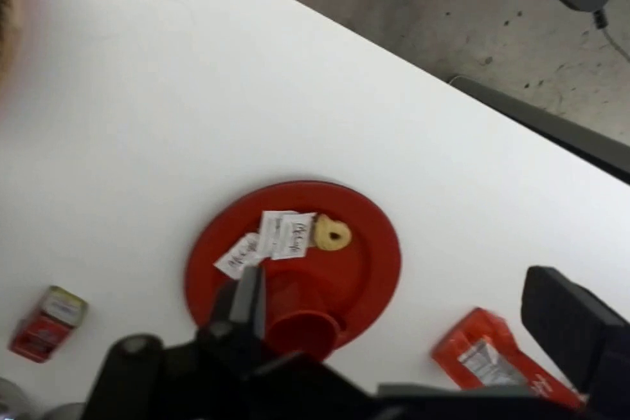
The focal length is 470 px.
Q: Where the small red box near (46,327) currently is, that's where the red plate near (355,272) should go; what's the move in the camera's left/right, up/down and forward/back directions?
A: 0.346 m to the left, 0.053 m down, 0.080 m back
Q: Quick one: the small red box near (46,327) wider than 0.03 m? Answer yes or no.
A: Yes
